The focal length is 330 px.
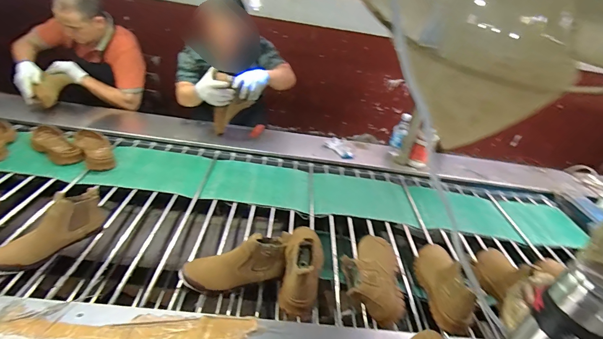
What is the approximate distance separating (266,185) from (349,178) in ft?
1.238

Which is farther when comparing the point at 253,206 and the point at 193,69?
the point at 193,69

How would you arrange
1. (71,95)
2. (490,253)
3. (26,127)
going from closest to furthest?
(490,253), (26,127), (71,95)

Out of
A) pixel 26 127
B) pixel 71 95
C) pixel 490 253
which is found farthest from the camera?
pixel 71 95

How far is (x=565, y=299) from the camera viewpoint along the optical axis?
49.9 cm

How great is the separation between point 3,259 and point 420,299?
1411mm

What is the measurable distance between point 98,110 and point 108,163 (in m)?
0.438

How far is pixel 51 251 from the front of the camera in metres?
0.852

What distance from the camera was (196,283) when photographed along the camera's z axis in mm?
828

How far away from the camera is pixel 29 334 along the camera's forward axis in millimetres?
665

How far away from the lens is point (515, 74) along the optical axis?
0.381 meters

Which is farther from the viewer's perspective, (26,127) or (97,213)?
(26,127)

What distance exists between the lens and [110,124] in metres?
1.493

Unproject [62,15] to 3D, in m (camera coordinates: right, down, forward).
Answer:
(-0.876, -0.566, 1.212)

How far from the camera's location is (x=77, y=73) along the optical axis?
1374mm

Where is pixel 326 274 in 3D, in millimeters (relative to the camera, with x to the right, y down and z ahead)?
(102, 421, 1329)

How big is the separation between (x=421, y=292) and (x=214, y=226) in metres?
0.964

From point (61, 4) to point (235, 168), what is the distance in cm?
82.9

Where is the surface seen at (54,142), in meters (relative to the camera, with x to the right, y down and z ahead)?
(-0.916, -0.100, 1.224)

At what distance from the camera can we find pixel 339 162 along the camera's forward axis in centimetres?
149.0

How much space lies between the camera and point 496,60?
37.2 centimetres

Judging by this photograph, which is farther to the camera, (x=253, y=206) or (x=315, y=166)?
(x=315, y=166)

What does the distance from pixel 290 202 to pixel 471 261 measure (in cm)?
63.5
